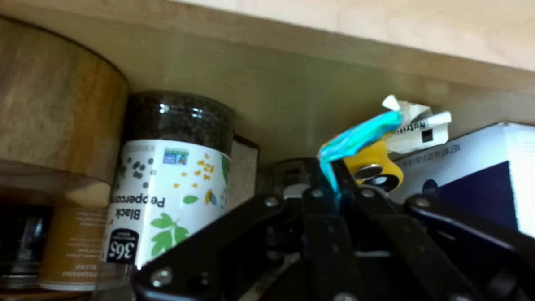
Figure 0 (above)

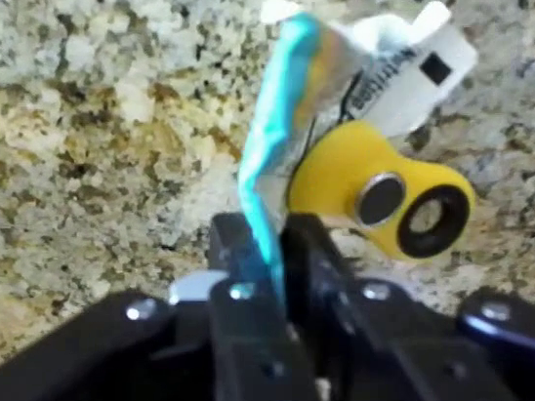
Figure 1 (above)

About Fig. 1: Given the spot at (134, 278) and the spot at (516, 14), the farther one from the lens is the spot at (134, 278).
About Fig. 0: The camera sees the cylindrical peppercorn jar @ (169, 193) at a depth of 169 mm.
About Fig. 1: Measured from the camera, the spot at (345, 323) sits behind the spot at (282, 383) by 33 mm.
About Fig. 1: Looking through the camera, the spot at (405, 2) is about 233 mm away.
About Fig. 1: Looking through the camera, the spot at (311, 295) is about 148 mm away.
